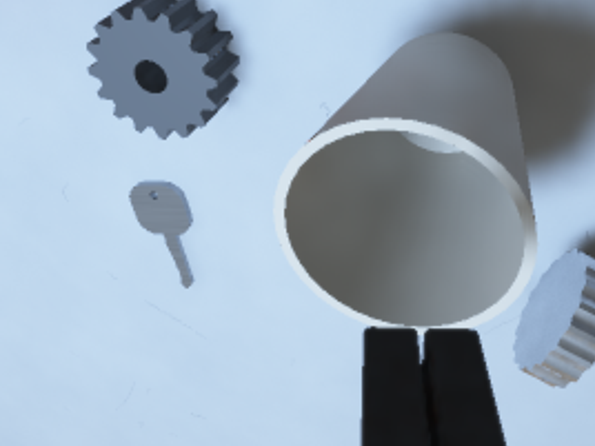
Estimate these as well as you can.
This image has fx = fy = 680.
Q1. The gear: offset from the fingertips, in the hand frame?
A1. left by 7.3 cm, up by 2.6 cm, forward by 13.8 cm

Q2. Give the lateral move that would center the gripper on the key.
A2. left by 9.6 cm

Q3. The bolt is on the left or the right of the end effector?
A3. right

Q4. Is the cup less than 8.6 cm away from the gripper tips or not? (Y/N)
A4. N

